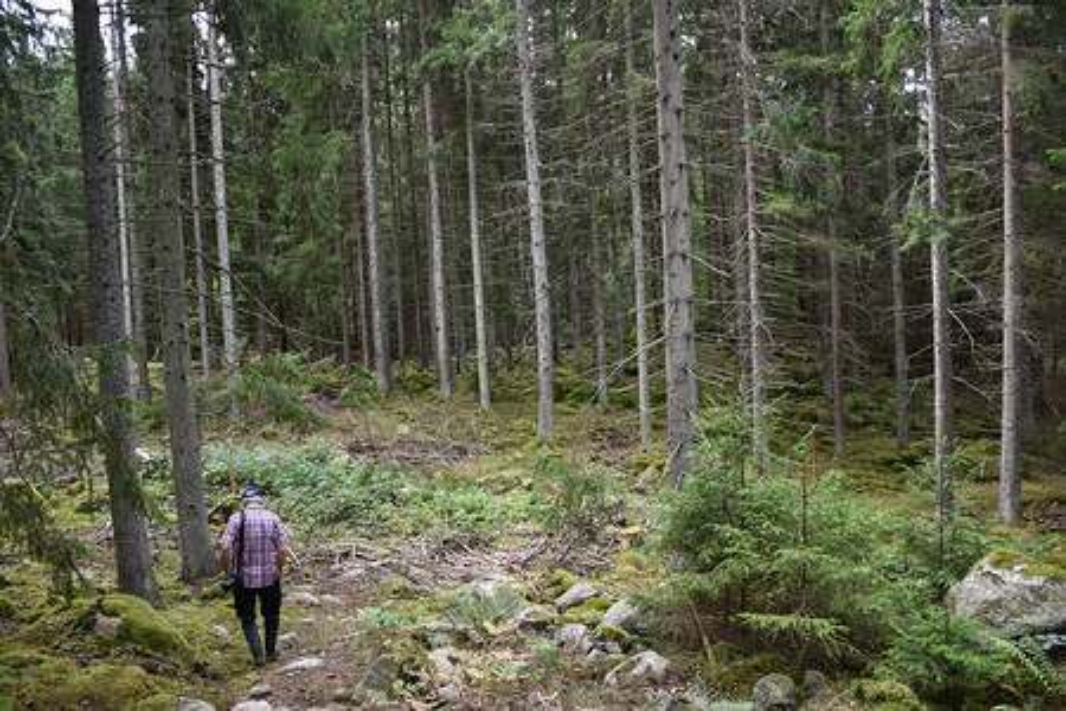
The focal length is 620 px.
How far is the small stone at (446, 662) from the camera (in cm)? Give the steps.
Endpoints: (440, 648), (455, 680)
Physical size ~ 32.0 cm
Apparent size = sqrt((455 - 440)**2 + (680 - 648)**2) = 35 px
Depth = focal length * physical size / apparent size = 620 * 32.0 / 35 = 566.9 cm
